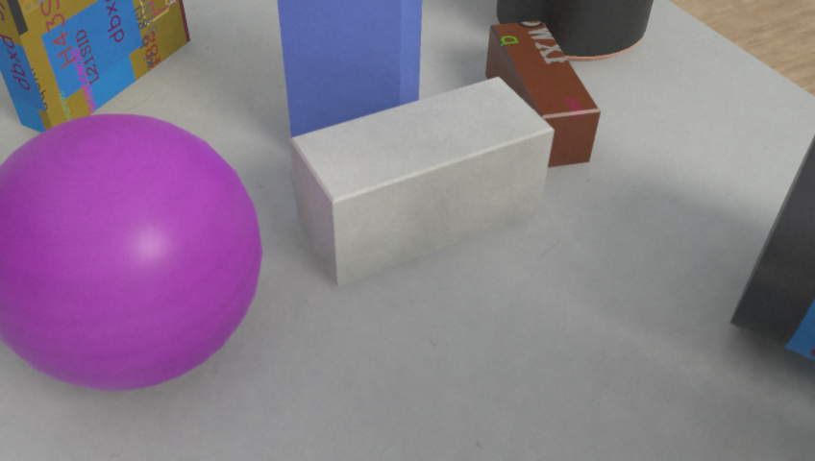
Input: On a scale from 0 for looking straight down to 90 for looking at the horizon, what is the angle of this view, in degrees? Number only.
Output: 45
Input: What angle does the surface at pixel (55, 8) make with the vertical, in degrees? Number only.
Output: 0
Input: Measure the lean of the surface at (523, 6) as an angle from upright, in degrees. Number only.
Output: 0
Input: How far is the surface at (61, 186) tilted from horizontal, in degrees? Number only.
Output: 23
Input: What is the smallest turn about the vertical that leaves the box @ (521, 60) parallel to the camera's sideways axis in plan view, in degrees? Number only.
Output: 78
